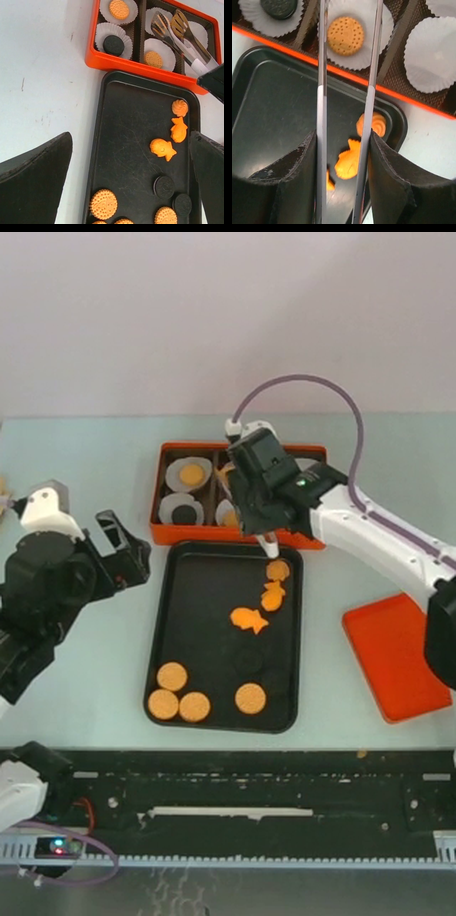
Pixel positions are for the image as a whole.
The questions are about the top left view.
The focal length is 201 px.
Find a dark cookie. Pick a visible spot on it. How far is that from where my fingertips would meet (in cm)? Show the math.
Where the fingertips would meet: pixel (130, 136), depth: about 14.9 cm
Dark cookie: pixel (112, 45), depth: about 42.4 cm
Forward = object depth - fingertip depth = 42.4 - 14.9 = 27.5 cm
Right of the fingertips: about -4.0 cm
Down from the fingertips: about -16.2 cm
Straight-line distance = sqrt(forward^2 + right^2 + down^2) = sqrt(27.5^2 + (-4.0)^2 + (-16.2)^2) = 32.2 cm
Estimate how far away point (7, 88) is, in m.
0.34
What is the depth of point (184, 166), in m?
0.44
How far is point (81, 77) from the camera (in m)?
0.40
